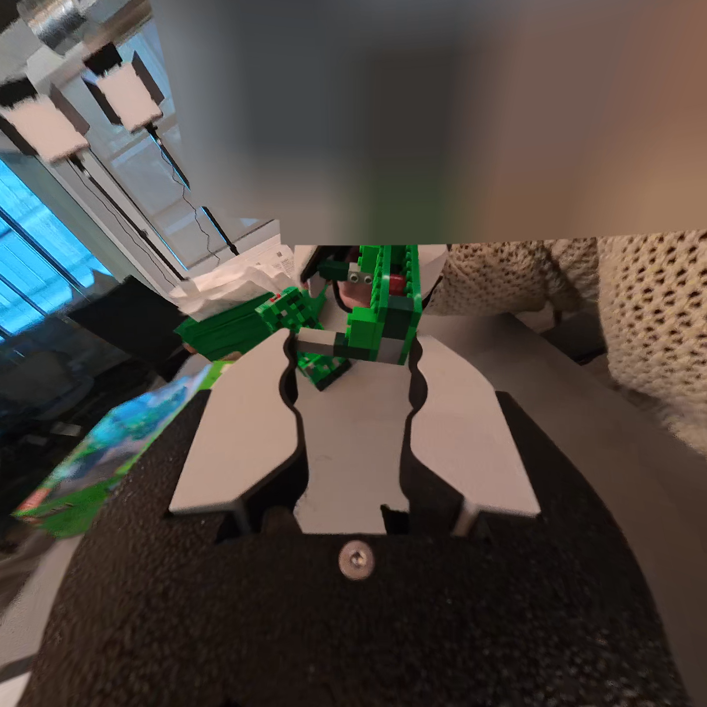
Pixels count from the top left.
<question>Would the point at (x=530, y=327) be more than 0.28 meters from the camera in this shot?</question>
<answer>Yes</answer>
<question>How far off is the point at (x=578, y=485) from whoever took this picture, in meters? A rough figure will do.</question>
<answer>0.07 meters</answer>
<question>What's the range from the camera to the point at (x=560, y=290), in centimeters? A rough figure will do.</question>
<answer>33 centimeters</answer>
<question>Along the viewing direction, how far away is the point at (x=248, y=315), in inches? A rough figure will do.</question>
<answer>24 inches</answer>
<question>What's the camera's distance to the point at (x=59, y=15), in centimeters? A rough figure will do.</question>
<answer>228 centimeters</answer>
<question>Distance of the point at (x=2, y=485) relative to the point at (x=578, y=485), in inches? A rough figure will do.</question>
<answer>137 inches</answer>
